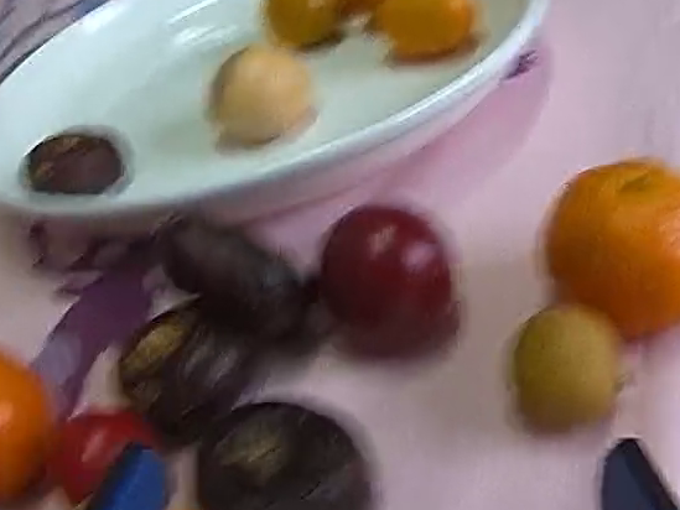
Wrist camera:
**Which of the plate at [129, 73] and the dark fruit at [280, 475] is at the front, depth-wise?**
I'd say the dark fruit.

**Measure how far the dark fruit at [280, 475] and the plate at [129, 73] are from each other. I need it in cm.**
They're about 28.1 centimeters apart.

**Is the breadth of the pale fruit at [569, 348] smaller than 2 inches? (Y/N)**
Y

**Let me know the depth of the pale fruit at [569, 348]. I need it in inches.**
6.6 inches or so.

